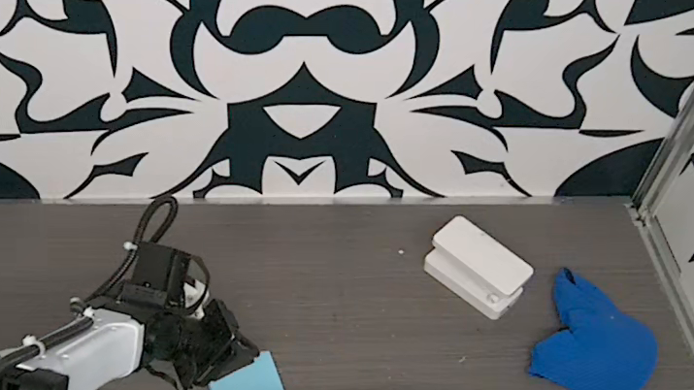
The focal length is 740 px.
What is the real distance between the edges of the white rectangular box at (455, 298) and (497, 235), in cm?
11.2
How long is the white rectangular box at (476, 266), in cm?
15.7
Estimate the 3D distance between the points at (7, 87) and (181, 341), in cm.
53.2
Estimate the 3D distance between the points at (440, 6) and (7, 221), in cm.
76.3
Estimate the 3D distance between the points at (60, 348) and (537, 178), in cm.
93.6
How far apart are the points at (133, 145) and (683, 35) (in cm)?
84.0
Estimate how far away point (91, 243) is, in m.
1.239
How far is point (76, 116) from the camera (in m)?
1.158
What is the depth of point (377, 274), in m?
1.156
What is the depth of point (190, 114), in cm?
115.9
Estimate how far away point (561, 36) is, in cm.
106.0
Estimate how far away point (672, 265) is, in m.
1.227
